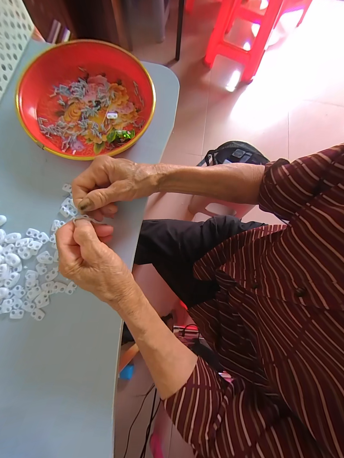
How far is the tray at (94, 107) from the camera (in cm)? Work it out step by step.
Endpoints: (15, 99), (155, 99)
Actual span ≈ 23.6 cm
Span in pixels = 155 − 15 = 140 px
Focal length ≈ 160 px
Depth = focal length × actual span ÷ span in pixels = 160 × 23.6 ÷ 140 = 27.0 cm
